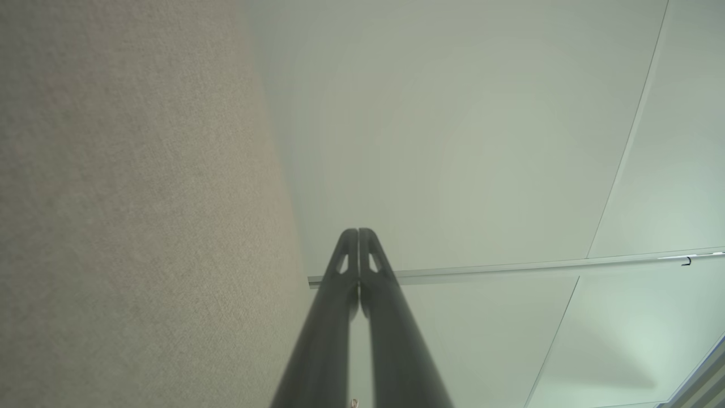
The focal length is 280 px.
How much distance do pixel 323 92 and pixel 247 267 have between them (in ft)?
1.74

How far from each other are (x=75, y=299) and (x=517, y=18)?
0.79 meters

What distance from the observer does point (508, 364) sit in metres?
1.06

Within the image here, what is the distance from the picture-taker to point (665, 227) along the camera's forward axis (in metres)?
0.76

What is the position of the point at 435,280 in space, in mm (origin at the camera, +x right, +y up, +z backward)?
(252, -222, -962)

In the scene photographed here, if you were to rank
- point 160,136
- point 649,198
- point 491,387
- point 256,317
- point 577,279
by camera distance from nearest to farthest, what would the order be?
1. point 160,136
2. point 256,317
3. point 649,198
4. point 577,279
5. point 491,387

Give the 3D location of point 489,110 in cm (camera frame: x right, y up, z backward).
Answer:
(30.8, 25.8, -67.2)

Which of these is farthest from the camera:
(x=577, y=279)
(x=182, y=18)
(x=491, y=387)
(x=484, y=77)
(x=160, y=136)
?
(x=491, y=387)

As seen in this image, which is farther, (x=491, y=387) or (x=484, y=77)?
(x=491, y=387)

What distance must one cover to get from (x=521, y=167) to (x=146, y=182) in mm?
802

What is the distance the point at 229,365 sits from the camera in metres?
0.25

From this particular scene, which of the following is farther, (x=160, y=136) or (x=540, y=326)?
(x=540, y=326)

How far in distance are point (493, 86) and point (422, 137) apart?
19.6 centimetres

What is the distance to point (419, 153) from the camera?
0.74 meters

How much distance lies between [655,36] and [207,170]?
0.89 meters

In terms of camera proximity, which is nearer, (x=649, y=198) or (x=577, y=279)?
(x=649, y=198)

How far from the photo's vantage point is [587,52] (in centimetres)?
59.0

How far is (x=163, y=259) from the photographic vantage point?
183mm

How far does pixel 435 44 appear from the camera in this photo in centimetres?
60.6

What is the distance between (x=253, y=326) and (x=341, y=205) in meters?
0.56

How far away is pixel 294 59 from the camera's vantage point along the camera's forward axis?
0.64 metres

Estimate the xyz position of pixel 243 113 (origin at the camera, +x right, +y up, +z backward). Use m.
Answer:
(-0.136, 0.119, -0.316)

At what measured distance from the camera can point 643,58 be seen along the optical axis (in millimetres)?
577
